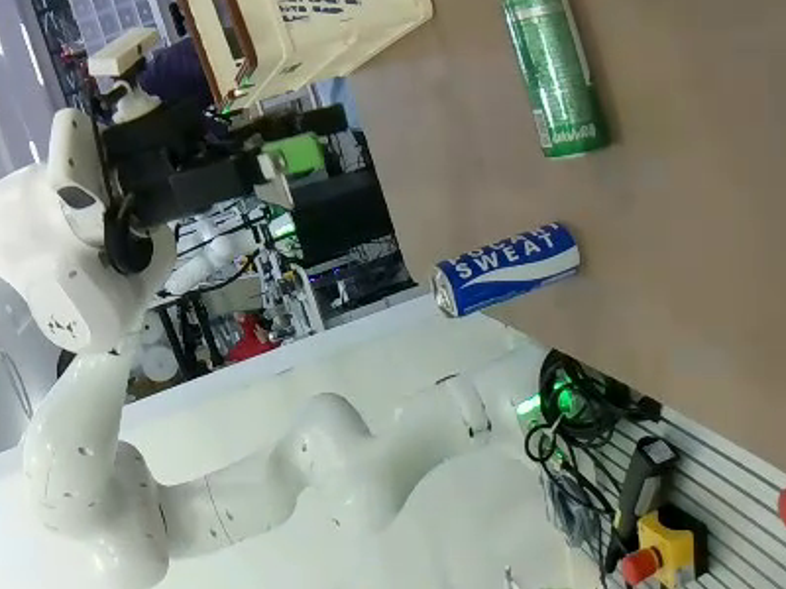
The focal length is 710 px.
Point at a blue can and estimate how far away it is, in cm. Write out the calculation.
Location: (504, 267)
Endpoints: (497, 244), (516, 297)
Size in the image = √((516 − 497)² + (297 − 244)²) = 56 px
Actual size ≈ 5.1 cm
Depth = focal length × actual size ÷ size in the image = 710 × 5.1 ÷ 56 = 64.7 cm
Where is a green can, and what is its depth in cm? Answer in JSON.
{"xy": [555, 67], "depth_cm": 45.4}
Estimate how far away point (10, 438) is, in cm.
373.1
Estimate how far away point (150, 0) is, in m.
5.888
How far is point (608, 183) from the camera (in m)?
0.508
